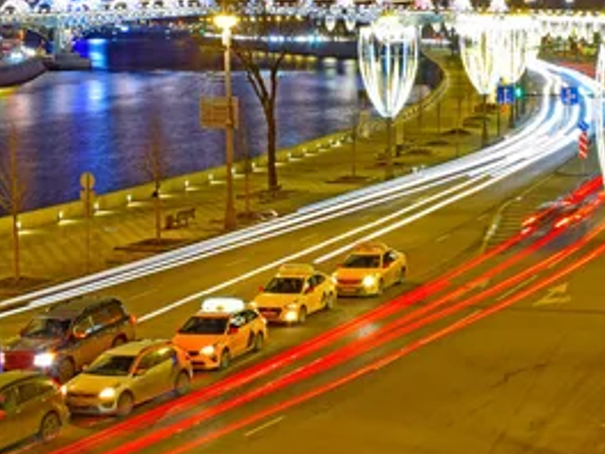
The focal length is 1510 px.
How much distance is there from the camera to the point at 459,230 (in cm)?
3899

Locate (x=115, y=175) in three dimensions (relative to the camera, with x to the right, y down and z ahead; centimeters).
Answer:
(-867, -242, 7146)

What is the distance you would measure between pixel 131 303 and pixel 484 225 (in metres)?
12.7

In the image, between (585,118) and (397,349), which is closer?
(397,349)

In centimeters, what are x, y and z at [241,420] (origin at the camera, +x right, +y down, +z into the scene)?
(-81, 261, 2067)

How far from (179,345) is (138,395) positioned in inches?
94.0

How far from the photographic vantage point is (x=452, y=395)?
21.7 meters

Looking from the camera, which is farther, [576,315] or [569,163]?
[569,163]

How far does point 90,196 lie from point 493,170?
1723 centimetres

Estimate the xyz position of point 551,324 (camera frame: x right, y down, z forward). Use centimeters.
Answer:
(440, 173, 2661)

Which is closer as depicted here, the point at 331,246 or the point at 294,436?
the point at 294,436

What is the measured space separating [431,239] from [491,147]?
26.6 m

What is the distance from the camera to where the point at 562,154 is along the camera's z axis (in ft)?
193

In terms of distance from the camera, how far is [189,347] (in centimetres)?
2384

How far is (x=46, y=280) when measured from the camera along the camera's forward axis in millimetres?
32879

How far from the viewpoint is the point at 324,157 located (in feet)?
206

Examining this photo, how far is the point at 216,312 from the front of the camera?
24.4 m

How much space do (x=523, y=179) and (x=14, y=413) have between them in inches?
1309

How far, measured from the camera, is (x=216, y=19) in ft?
135

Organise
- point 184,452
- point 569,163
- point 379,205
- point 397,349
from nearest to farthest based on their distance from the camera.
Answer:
point 184,452 → point 397,349 → point 379,205 → point 569,163

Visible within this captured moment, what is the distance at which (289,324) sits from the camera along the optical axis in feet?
90.0

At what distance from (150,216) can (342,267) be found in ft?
47.9

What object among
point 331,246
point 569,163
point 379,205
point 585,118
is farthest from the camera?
point 585,118
